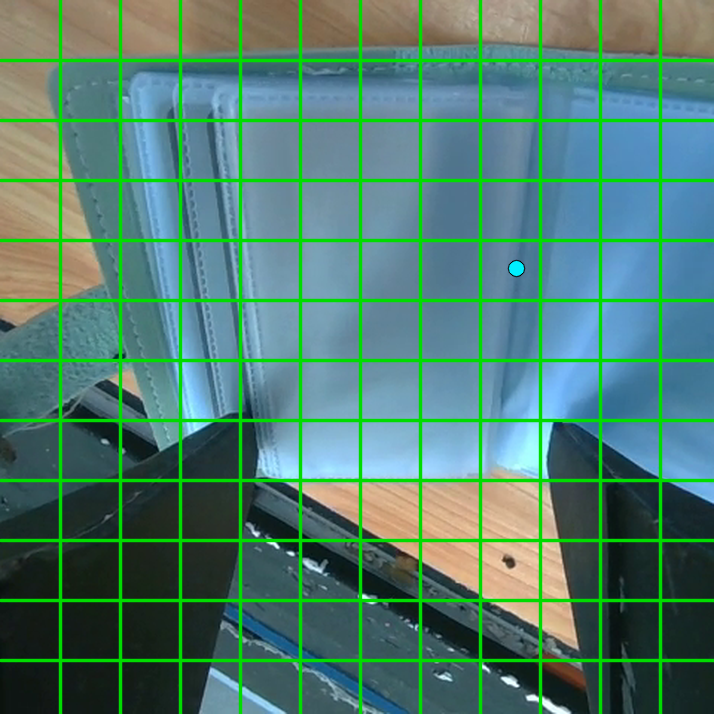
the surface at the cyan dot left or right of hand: right
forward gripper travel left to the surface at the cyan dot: 0.015 metres
